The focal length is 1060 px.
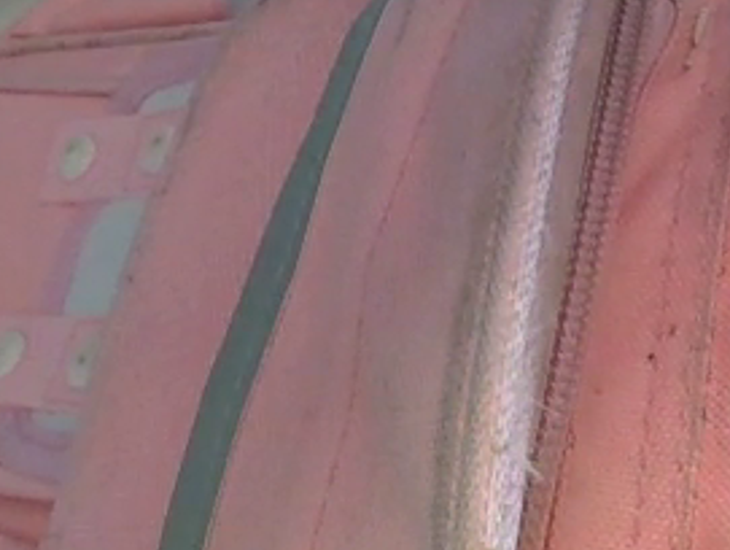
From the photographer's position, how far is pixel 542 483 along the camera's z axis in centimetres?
10.0

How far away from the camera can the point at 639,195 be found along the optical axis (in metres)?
0.125

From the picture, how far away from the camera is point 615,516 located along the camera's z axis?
106 millimetres

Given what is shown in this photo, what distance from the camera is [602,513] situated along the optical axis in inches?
4.18

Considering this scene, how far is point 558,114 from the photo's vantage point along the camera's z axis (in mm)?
111

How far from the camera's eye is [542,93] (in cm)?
11.3

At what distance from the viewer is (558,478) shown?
0.347 feet

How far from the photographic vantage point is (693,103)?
12.8 cm

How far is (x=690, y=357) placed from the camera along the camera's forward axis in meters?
0.112
